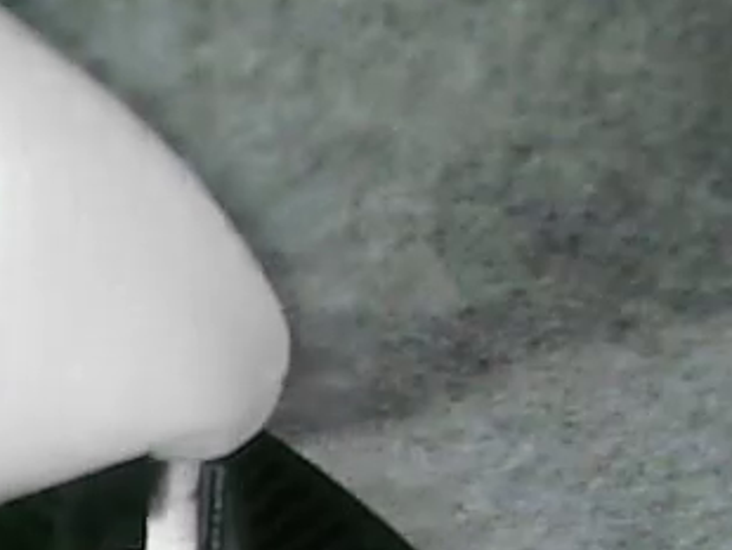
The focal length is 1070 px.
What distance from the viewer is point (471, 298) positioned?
0.356 ft

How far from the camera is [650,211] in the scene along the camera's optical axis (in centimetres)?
10.3

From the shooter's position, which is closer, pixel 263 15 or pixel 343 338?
pixel 263 15

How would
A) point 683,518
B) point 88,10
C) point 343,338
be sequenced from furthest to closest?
point 683,518, point 343,338, point 88,10

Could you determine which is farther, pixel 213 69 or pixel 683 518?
pixel 683 518

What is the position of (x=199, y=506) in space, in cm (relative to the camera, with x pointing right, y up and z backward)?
(-1.8, -2.5, -11.6)

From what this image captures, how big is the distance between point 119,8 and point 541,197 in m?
0.042

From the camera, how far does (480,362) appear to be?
0.379ft

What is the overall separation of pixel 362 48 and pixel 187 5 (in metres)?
0.014

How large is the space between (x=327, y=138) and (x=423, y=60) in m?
0.011

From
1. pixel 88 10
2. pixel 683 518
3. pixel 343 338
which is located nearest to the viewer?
pixel 88 10

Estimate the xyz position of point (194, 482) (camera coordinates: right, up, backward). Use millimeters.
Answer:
(-19, -23, -117)

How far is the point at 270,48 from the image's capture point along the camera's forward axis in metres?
0.086

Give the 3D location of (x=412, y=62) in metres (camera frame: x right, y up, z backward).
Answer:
(0.004, 0.017, -0.088)

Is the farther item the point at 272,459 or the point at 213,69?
the point at 272,459

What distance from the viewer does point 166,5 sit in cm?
8.2

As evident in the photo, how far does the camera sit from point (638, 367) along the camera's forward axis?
0.388 feet

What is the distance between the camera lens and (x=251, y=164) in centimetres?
9.3

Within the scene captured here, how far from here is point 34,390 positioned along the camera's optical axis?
0.100 metres

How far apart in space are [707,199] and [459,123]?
26mm

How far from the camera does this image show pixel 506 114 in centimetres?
9.3

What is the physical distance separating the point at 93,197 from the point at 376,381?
0.040 m
